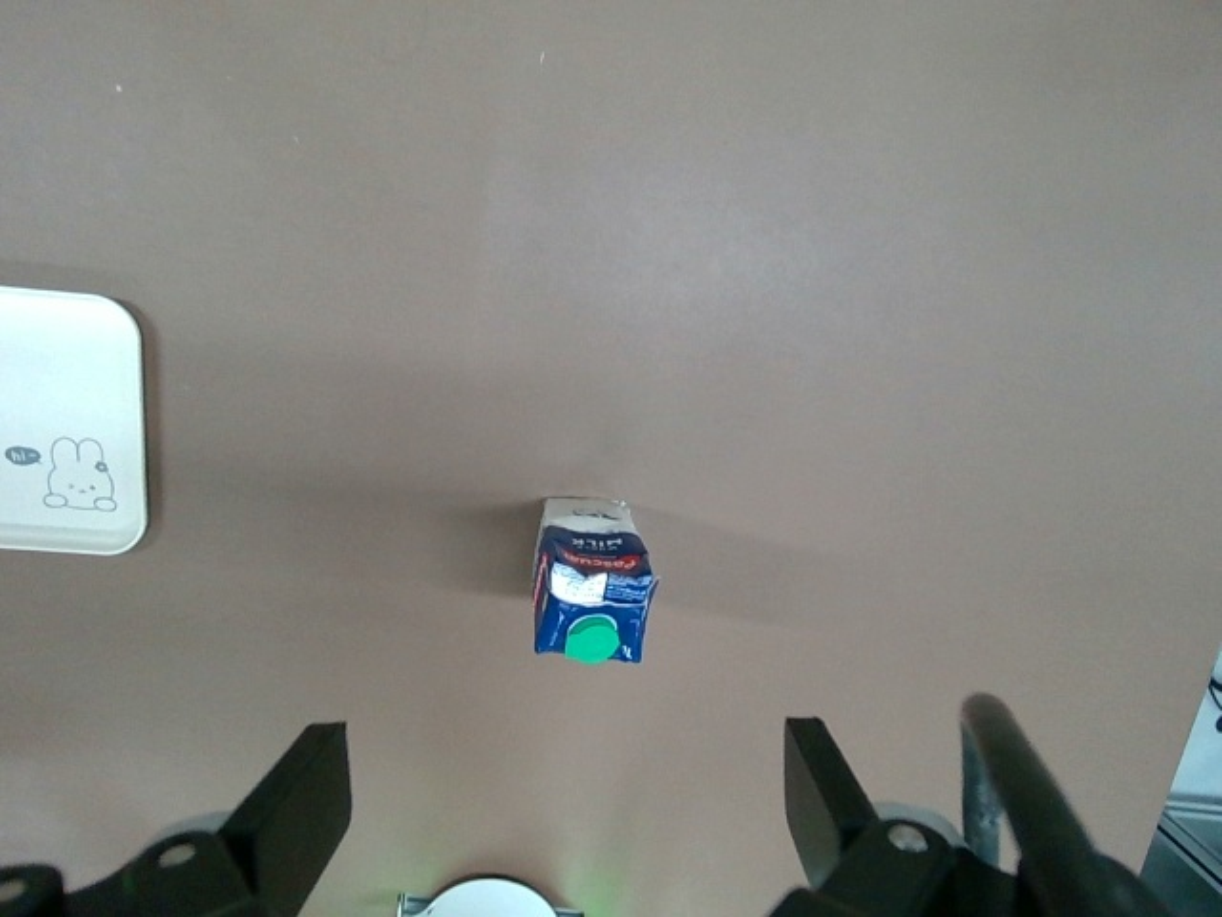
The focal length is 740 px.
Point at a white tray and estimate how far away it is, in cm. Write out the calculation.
Pixel: (73, 495)
Endpoints: (73, 295), (73, 551)
Span in the image = 551 - 295 = 256 px
Physical span ≈ 21.8 cm
Distance = focal length * physical span / span in the image = 740 * 21.8 / 256 = 63.0 cm
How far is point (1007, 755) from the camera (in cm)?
14.5
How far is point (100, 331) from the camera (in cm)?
59.6
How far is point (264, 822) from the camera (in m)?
0.114
